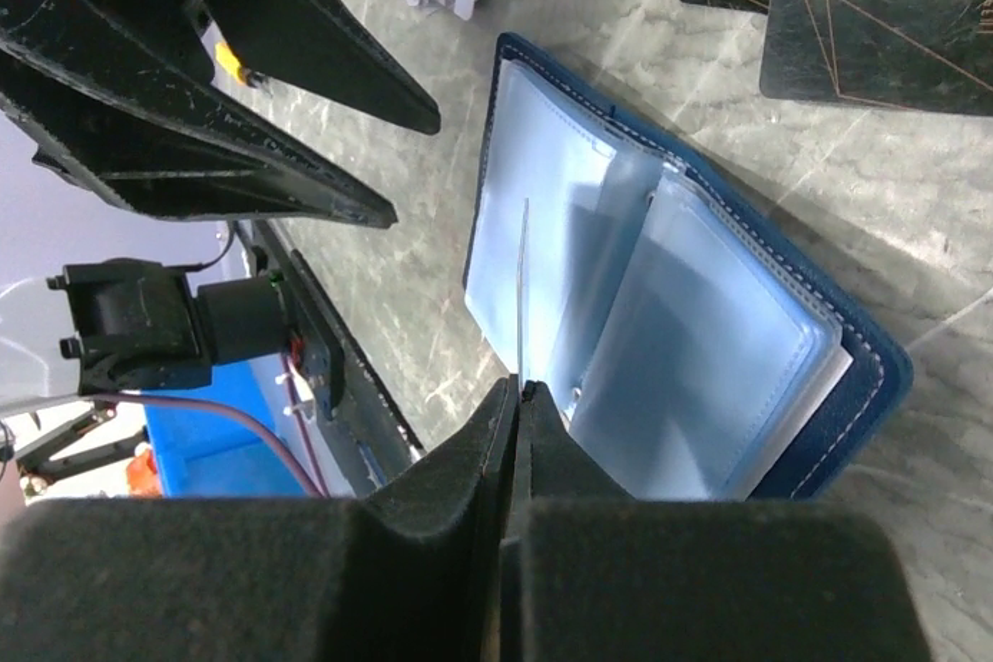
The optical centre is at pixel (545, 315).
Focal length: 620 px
Input: Measured from the gripper fingertips, where does the dark credit card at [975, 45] sit? Use centimeters and the camera axes x right, y down, z forward, and give x, y, z.
Output: (7.6, -6.3, -4.9)
